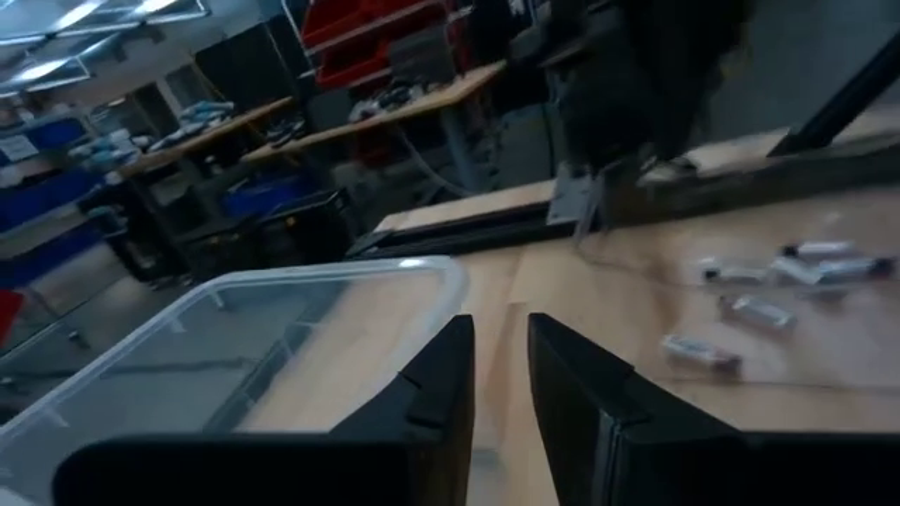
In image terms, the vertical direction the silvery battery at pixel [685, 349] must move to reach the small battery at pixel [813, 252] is up.
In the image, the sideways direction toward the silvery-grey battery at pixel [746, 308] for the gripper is right.
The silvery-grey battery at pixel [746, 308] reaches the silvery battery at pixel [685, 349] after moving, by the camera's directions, 6.0cm to the left, 2.6cm down and 2.6cm back.
